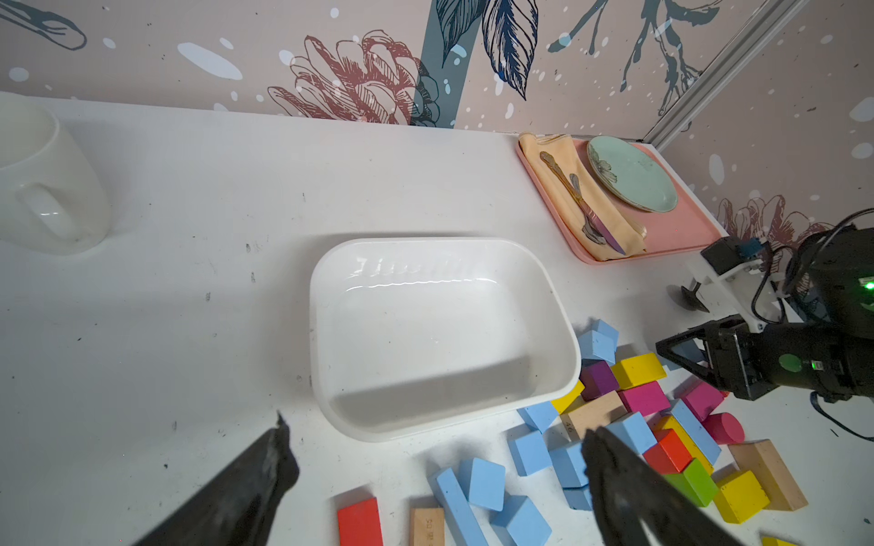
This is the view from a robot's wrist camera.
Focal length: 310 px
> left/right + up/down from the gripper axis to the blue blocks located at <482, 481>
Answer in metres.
It's 0.038 m right and 0.169 m down in the gripper's frame.
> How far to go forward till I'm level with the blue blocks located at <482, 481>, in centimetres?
Estimated 8.6 cm.
